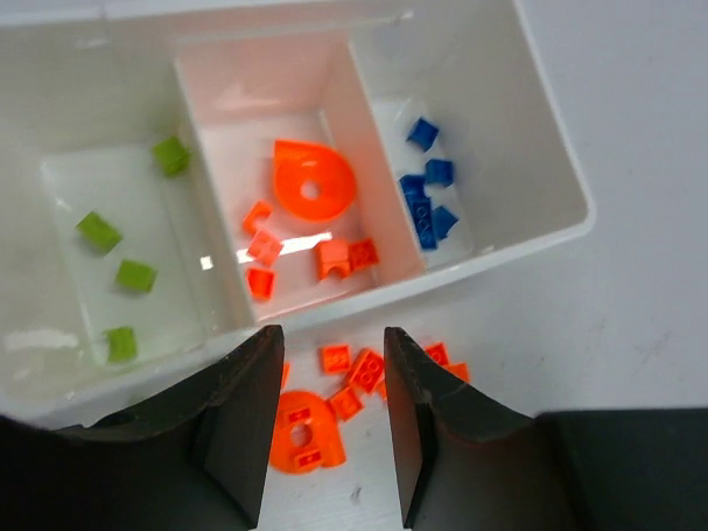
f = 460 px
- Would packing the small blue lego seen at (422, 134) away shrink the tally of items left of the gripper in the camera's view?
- No
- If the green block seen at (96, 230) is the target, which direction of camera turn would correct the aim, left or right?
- Left
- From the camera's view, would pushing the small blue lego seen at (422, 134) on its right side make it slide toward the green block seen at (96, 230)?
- Yes
